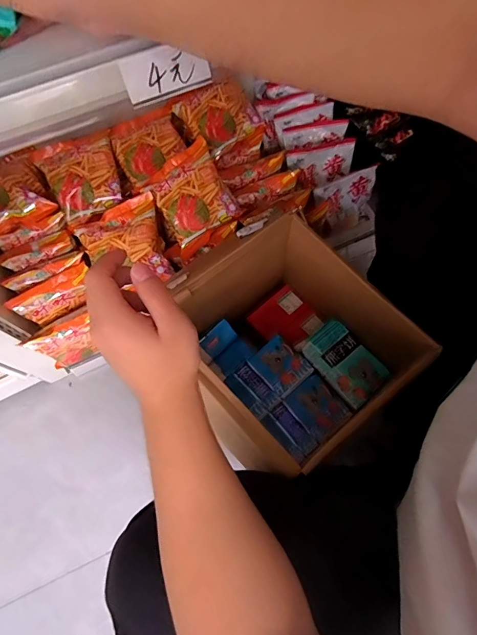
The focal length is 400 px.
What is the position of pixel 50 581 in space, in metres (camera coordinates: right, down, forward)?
(-0.342, 0.482, 0.729)

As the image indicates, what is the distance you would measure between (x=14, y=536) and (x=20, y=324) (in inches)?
16.34

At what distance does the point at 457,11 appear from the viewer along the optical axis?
242 millimetres

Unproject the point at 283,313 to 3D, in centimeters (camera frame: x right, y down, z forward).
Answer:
(8.2, -0.8, 73.3)

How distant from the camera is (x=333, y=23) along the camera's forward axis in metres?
0.261

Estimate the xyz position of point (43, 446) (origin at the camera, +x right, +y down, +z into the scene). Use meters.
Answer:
(-0.398, 0.263, 0.816)

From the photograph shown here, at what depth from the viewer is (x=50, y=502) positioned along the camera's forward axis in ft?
2.583

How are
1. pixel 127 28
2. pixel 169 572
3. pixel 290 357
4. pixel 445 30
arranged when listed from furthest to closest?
pixel 290 357 > pixel 169 572 > pixel 127 28 > pixel 445 30

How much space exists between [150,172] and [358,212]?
0.407 meters

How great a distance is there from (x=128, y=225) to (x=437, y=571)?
579 mm

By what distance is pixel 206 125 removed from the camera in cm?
71.6

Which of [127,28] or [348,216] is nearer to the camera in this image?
[127,28]

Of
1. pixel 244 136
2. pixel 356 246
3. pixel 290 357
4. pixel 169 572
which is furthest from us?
pixel 356 246

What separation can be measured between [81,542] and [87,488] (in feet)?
0.312

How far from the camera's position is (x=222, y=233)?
2.304 ft

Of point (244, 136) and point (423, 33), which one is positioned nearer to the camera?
point (423, 33)

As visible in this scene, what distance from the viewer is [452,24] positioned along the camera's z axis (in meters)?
0.246

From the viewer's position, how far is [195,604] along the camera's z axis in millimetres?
290

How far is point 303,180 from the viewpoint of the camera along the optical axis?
0.782 meters

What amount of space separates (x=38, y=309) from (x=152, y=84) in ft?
1.475

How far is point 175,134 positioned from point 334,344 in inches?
18.16

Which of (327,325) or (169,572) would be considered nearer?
(169,572)

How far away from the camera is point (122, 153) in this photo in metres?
0.692
